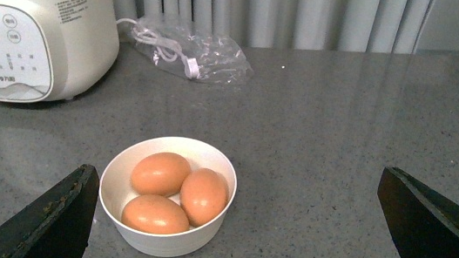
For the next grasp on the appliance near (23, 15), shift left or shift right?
left
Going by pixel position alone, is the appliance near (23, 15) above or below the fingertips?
above
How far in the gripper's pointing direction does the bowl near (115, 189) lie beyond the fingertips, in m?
0.16 m
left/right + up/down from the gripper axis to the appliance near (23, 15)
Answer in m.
left 0.22 m and down 0.05 m
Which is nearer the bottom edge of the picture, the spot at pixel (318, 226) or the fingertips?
the spot at pixel (318, 226)
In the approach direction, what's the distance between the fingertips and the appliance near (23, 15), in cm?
32 cm
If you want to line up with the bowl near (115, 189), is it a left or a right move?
left
